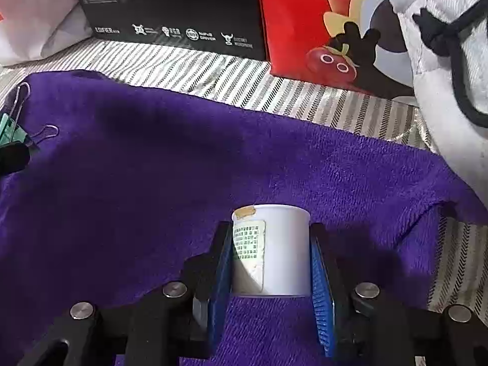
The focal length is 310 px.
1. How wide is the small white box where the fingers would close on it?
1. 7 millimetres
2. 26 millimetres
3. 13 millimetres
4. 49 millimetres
2.
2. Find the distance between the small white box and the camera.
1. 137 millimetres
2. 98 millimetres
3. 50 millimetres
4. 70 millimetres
2.
